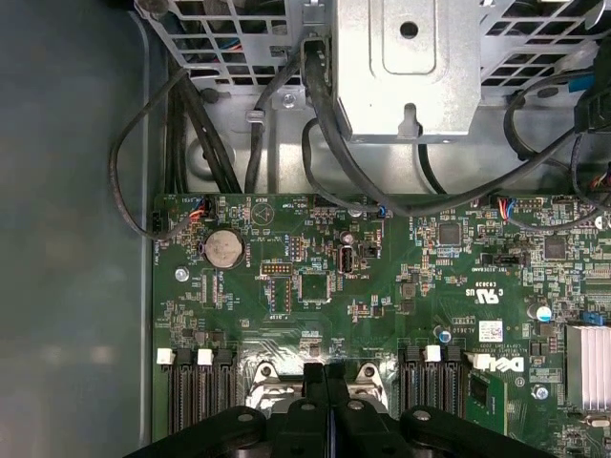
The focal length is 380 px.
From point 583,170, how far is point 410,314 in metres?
0.125

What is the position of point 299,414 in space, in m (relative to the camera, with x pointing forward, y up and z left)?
(0.105, -0.050, 0.001)

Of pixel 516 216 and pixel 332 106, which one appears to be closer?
pixel 332 106

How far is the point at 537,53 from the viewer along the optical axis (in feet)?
0.582

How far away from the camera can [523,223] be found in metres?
0.191

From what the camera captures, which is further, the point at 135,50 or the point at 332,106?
the point at 135,50

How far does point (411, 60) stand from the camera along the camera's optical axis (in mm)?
126

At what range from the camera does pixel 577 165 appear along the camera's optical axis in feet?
0.678

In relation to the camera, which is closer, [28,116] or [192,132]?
[28,116]

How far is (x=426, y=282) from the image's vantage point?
0.206m

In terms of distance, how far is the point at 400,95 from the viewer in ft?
0.413

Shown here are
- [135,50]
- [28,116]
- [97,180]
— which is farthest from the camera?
[135,50]

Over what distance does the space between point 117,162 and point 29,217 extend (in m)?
0.064

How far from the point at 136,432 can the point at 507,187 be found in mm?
242

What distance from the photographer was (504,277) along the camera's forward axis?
20.6cm

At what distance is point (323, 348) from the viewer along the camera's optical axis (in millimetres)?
205

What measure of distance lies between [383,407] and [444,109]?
0.327ft

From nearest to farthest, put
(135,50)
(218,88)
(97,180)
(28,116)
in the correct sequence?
1. (28,116)
2. (97,180)
3. (135,50)
4. (218,88)

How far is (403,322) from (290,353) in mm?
63

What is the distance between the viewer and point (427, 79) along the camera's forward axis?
12.6 cm

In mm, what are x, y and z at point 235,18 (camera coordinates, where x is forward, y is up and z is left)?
(151, 86, 27)

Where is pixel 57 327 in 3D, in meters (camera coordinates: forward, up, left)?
(0.131, -0.033, 0.086)

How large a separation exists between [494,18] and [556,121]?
0.105 meters
